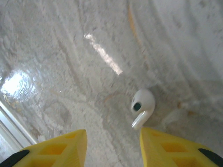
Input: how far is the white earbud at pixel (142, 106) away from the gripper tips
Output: 2.9 cm
